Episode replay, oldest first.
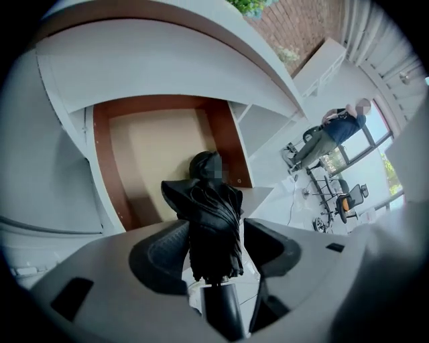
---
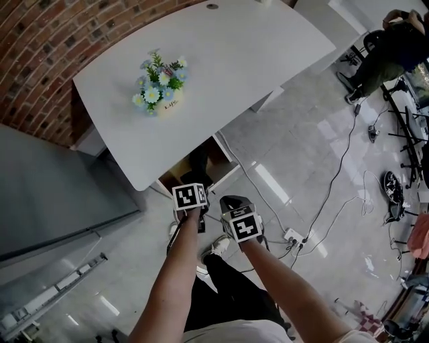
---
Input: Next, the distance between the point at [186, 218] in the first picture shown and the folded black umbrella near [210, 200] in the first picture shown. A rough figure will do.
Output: 3 centimeters
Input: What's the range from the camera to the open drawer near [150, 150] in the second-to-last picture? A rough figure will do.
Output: 21 centimeters
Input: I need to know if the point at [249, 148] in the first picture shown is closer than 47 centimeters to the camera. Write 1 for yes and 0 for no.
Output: 0
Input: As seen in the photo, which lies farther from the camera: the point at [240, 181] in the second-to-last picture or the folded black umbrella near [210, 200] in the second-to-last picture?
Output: the point at [240, 181] in the second-to-last picture
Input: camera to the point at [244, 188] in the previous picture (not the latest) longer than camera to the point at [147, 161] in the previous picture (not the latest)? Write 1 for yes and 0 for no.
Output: 1
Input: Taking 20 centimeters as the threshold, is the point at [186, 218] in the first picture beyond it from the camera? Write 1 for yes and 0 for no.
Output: 0
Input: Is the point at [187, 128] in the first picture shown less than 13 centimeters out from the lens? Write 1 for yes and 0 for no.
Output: 0
